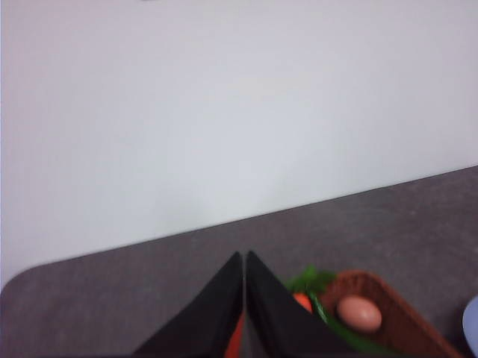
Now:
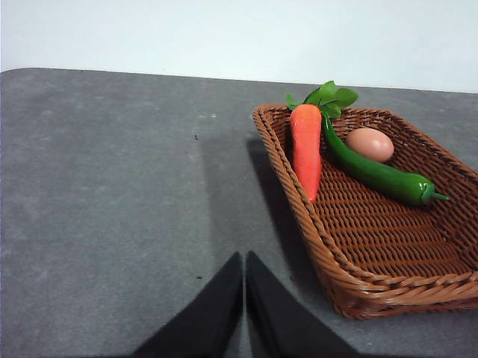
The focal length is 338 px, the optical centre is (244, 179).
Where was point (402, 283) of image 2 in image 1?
out of view
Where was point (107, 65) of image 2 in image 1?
[102, 246]
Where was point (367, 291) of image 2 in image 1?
out of view
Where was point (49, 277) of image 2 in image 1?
out of view
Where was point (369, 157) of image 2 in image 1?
[362, 330]
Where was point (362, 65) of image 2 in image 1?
[330, 181]
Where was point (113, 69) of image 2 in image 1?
[108, 248]
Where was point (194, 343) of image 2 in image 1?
on the gripper
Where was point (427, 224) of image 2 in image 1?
out of view
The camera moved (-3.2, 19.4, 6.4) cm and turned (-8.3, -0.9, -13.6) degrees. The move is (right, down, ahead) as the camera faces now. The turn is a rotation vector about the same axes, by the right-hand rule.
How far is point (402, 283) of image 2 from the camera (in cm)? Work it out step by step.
In image 1: out of view, so can't triangulate
Estimated depth ≈ 19.7 cm
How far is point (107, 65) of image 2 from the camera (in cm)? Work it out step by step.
In image 1: (102, 246)
Lens distortion: small
Corrected for the turn = (102, 246) rotated by (8.3, 0.9, 13.6) degrees = (104, 163)
Disparity in y = 163 - 65 = 98 px
Pixels from centre = 163 - 179 = -16 px
Depth = (focal length * move down - pixels from centre * move ahead) / disparity = (338 * 19.4 - (-16) * 6.4) / 98 = (6557.2 - (-102.4)) / 98 = 6659.6 / 98 = 68.0 cm
